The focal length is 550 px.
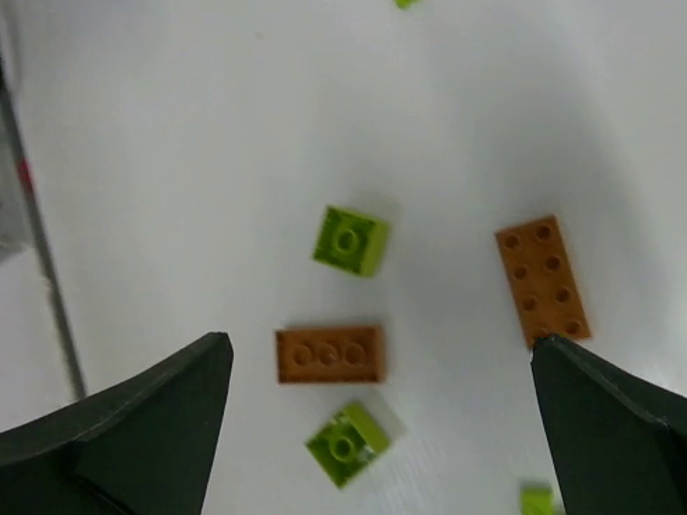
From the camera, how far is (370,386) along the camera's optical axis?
308 millimetres

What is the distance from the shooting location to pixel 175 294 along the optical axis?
36.6 centimetres

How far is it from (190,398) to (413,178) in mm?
209

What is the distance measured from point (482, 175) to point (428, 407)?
0.419ft

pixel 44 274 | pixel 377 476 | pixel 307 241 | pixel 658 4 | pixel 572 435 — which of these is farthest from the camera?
pixel 44 274

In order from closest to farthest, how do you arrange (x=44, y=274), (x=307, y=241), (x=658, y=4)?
(x=658, y=4) → (x=307, y=241) → (x=44, y=274)

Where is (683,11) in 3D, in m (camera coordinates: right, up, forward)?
(0.164, 0.119, 0.251)

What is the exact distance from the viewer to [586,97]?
10.55 inches

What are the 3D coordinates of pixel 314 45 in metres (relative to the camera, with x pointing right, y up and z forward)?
(-0.017, 0.127, 0.333)

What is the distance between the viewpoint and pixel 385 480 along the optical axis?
302 mm

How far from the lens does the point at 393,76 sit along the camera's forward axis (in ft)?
1.02

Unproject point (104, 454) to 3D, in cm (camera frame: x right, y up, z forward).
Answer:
(-3.6, -3.0, 8.6)

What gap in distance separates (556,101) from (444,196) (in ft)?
0.25

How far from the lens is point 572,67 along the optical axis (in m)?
0.27

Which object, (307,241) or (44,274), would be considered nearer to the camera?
(307,241)

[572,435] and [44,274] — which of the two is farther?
[44,274]

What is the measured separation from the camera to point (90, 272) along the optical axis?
39.9 cm

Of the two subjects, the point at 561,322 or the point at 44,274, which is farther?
the point at 44,274

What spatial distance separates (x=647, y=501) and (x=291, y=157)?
0.932 ft

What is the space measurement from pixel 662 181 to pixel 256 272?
229 mm

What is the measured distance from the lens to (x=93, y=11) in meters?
0.41

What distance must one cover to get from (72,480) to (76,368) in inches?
14.16

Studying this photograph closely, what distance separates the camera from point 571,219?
10.57 inches
